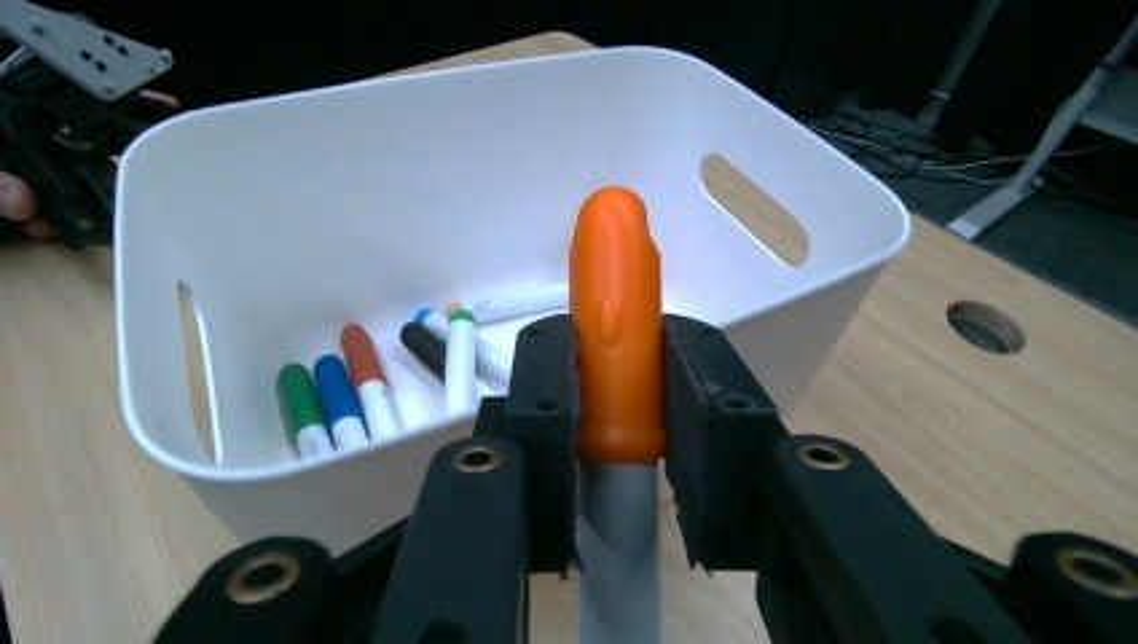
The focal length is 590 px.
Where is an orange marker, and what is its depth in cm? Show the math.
Location: (613, 256)
Endpoints: (575, 327), (661, 325)
Apparent size = √((661 − 575)² + (327 − 325)²) = 86 px
True size ≈ 1.5 cm
Depth = focal length × true size ÷ apparent size = 590 × 1.5 ÷ 86 = 10.3 cm
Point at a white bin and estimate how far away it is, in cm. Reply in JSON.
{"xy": [360, 202], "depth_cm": 28.7}
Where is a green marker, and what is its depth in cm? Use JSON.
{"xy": [299, 395], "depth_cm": 29.1}
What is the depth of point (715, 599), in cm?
25.8
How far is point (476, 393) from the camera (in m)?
0.294
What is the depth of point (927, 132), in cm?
193.7
